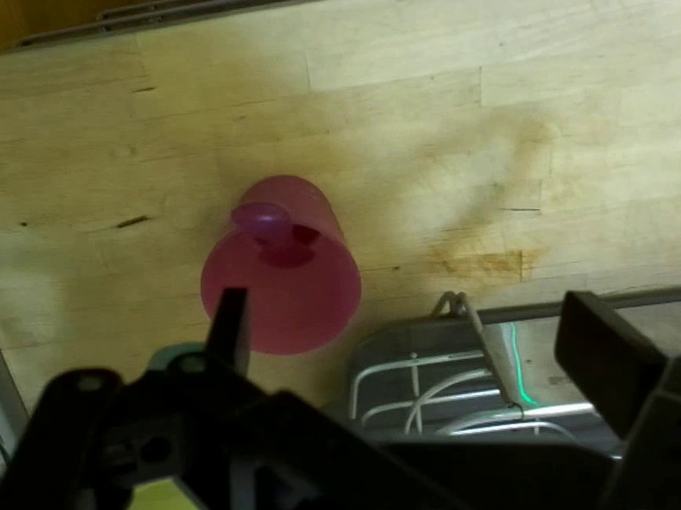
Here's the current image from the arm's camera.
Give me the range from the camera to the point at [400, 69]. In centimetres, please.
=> 31.0 centimetres.
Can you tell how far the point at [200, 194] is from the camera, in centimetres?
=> 33.6 centimetres.
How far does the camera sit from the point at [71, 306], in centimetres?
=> 36.7 centimetres.
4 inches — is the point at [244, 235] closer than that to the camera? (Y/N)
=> N.
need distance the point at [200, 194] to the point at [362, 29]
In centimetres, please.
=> 12.9 centimetres.
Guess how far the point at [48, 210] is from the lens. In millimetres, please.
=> 334 millimetres.
